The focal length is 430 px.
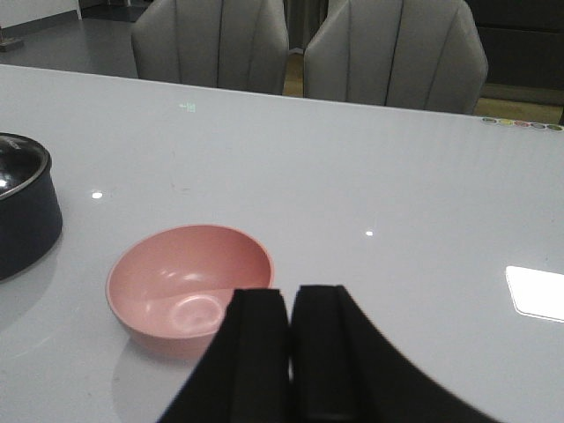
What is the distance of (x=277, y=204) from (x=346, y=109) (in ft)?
1.18

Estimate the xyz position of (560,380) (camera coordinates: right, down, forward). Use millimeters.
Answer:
(226, 144, 351)

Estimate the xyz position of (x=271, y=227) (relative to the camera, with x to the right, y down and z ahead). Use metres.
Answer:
(-0.009, 0.031, 0.508)

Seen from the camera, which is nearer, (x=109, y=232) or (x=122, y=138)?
(x=109, y=232)

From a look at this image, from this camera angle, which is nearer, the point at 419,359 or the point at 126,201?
the point at 419,359

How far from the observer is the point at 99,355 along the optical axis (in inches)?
13.93

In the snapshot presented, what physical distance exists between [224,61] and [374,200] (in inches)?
36.94

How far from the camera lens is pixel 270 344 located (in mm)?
89

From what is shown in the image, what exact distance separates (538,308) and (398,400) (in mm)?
421

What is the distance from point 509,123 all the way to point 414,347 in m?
0.58

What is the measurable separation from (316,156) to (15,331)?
44.5 centimetres

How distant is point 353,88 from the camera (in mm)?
1238

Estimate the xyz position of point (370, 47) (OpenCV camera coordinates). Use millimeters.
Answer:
(251, -424, 1199)

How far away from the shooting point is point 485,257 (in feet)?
1.56

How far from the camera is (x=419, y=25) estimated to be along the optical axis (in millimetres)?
1157

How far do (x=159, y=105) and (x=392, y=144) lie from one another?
1.419 ft

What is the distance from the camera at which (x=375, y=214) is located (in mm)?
538

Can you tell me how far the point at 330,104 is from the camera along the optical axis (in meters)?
0.86

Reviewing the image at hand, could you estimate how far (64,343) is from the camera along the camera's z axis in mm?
362

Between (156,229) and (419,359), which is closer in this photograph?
(419,359)

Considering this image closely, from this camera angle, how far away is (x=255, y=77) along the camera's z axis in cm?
128.7

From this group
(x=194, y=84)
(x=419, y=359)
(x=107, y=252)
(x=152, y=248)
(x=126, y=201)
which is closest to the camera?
(x=419, y=359)

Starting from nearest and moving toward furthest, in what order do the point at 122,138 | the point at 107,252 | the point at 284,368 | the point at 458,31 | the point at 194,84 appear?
the point at 284,368, the point at 107,252, the point at 122,138, the point at 458,31, the point at 194,84
